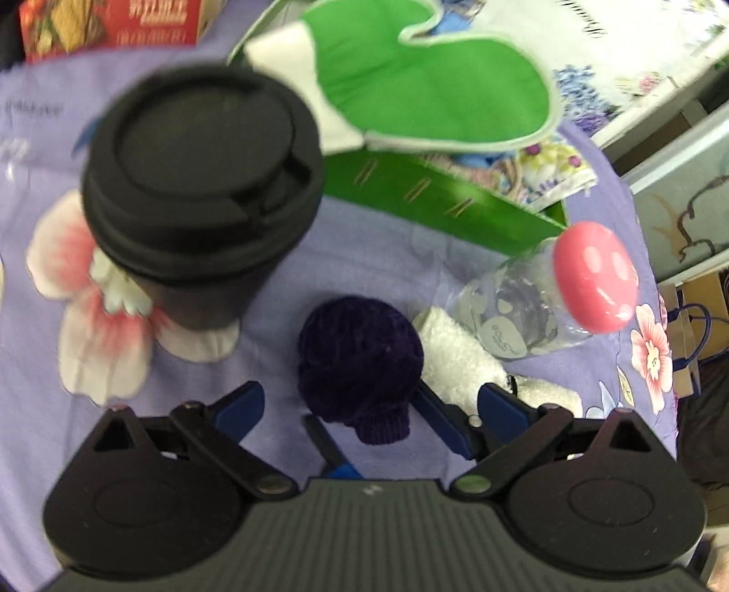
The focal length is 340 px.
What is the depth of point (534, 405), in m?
0.210
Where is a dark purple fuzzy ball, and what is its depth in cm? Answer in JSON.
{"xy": [360, 352], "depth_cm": 15.9}
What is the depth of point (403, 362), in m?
0.160
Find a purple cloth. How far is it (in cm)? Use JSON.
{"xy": [355, 249], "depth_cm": 23.2}
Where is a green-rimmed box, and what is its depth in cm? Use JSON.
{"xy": [403, 186], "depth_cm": 21.4}
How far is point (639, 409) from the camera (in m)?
0.328
